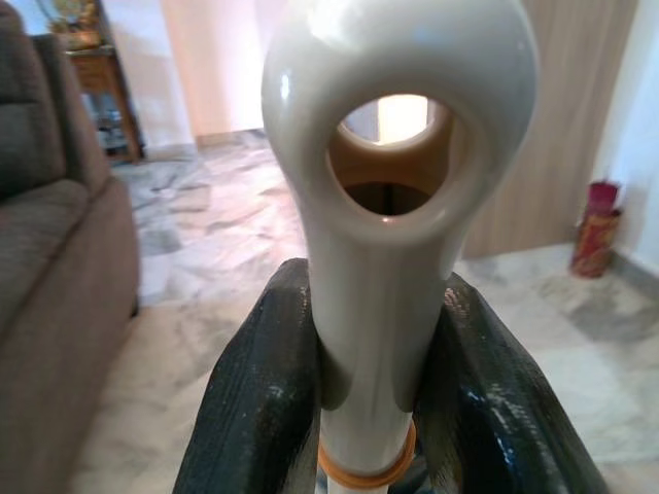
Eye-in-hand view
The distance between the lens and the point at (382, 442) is 0.086 m.
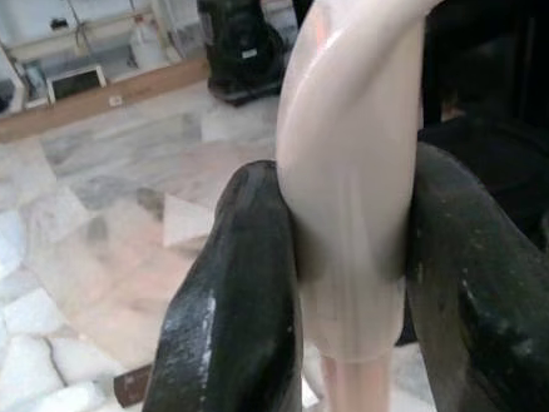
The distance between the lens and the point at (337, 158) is 0.068 m.
